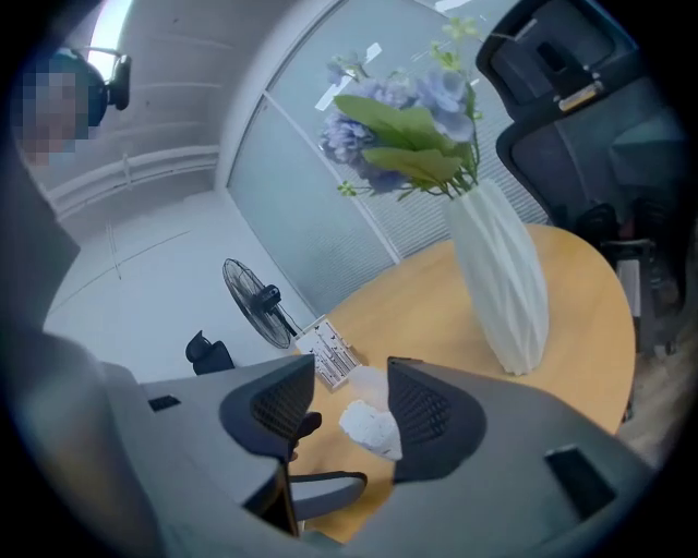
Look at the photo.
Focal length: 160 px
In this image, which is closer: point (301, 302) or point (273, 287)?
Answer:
Point (273, 287).
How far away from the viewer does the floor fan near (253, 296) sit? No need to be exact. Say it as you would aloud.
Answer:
One thousand eighty-six millimetres.
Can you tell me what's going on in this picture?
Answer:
A gripper holds a crumpled white item above a wooden table with a white vase of bluish-purple flowers, in an office-like room with glass partitions, a dark chair and a fan.
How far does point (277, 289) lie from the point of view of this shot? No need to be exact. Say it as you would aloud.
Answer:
One thousand two hundred millimetres.
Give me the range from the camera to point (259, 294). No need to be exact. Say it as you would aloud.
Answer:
One thousand one hundred millimetres.
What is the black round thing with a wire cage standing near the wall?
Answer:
An electric fan
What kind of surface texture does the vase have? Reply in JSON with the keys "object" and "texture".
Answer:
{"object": "vase", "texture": "folded, angular ridges"}
